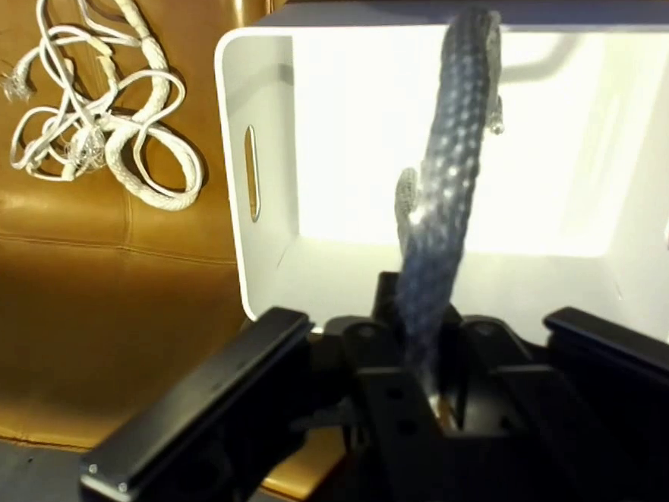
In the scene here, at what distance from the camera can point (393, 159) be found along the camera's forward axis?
59.5 cm

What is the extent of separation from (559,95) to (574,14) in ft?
0.418

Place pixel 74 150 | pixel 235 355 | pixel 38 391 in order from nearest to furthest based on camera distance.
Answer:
pixel 235 355
pixel 38 391
pixel 74 150

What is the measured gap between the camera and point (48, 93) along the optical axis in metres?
0.655

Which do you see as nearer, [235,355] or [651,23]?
[235,355]

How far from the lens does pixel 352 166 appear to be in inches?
23.88

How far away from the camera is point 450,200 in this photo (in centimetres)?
13.7

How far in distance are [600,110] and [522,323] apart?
21.6 cm

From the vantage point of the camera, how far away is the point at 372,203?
0.630 m

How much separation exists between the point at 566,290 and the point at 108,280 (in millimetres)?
553

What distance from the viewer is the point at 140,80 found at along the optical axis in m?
0.625

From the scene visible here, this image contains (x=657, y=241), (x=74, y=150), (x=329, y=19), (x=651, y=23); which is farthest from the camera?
(x=74, y=150)

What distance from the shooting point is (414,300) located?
14.3 cm

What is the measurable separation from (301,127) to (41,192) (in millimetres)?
386

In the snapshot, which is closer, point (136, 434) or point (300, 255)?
point (136, 434)

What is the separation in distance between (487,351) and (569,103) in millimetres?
489

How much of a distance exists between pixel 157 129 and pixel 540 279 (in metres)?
0.466

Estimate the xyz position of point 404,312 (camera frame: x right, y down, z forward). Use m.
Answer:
(0.018, 0.016, 0.144)

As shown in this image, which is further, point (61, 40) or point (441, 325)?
point (61, 40)

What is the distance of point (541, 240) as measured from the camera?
2.070 ft

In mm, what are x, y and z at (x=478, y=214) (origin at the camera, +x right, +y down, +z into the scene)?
(158, -40, 620)

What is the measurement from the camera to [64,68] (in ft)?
2.070

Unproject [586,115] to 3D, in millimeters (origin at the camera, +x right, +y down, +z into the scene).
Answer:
(240, -130, 545)
